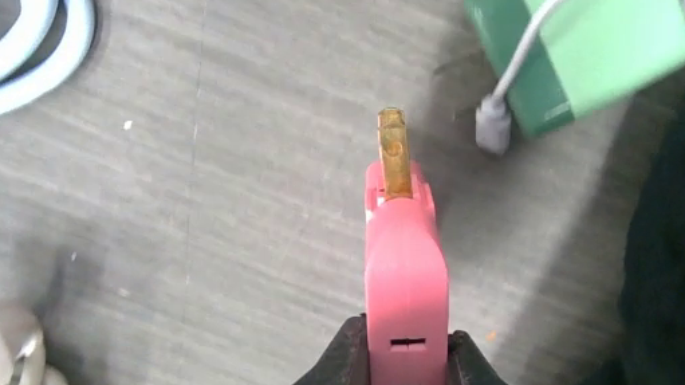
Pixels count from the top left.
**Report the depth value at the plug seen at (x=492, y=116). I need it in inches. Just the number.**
6.4

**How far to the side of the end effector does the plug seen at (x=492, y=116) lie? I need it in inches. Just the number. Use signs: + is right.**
0.9

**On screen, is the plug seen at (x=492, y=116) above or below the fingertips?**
above

